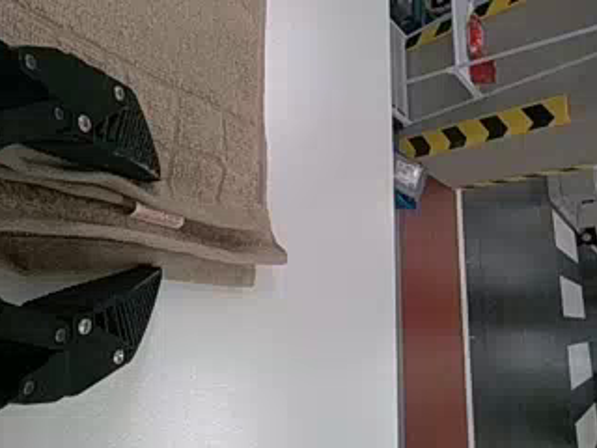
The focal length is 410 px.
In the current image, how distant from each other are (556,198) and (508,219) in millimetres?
2476

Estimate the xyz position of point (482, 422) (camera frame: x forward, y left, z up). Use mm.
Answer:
(2827, -1293, -1399)

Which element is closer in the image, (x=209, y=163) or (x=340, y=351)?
(x=209, y=163)

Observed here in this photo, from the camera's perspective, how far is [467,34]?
5.917 feet

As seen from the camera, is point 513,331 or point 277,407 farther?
point 513,331

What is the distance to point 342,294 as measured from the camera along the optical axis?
1.067 ft

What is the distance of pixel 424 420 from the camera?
2.269 m

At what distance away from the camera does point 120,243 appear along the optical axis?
0.195 meters

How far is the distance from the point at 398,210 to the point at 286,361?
2.071 m

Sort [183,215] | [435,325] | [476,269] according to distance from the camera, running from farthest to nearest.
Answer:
[476,269], [435,325], [183,215]

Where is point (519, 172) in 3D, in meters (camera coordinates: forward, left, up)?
(2.376, -1.308, 0.304)

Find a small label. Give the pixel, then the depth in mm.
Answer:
(157, 217), 206 mm

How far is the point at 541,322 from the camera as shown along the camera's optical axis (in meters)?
4.420

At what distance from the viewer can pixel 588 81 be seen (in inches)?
65.01

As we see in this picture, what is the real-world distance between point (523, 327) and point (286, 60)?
430.9 centimetres

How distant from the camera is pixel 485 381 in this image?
2.966 m

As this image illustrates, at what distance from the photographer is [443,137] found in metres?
2.066

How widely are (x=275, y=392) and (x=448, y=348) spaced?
2627 mm
